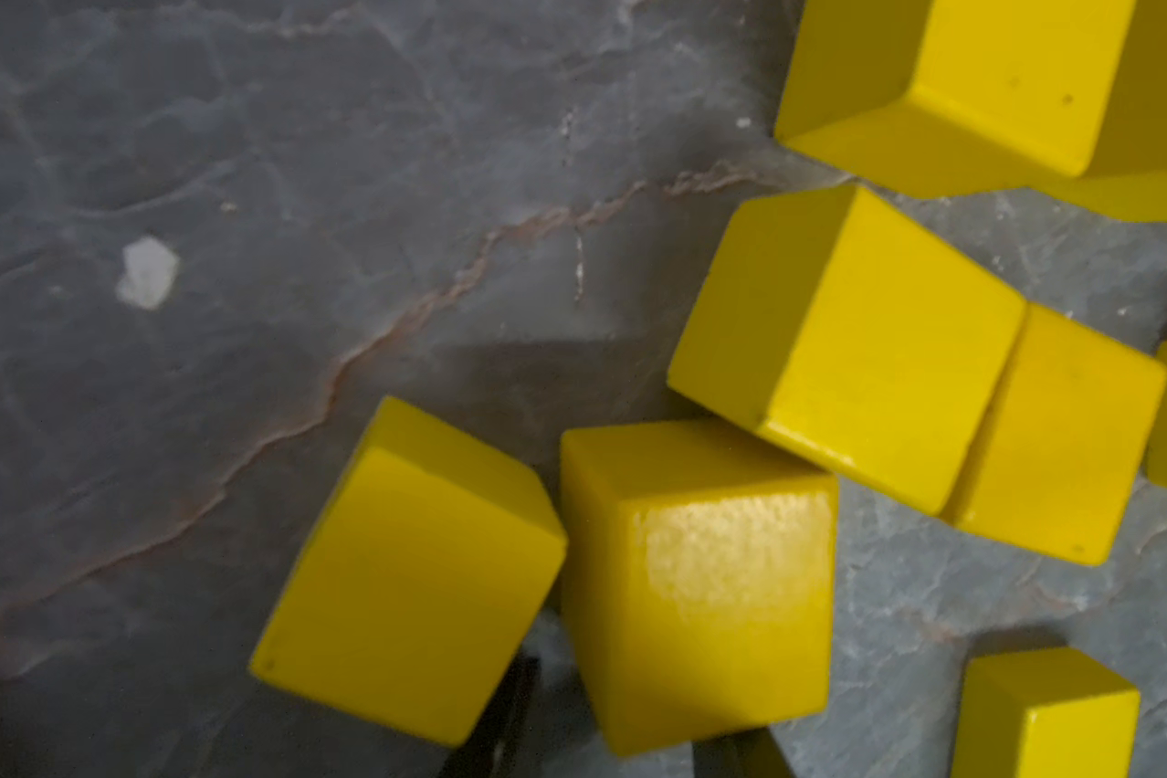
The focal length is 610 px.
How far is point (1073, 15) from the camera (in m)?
0.08
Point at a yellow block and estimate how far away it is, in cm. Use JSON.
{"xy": [435, 550], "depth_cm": 6.4}
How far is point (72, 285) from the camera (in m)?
0.07
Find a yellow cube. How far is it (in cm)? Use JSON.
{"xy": [971, 2], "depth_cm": 7.3}
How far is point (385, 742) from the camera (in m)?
0.09
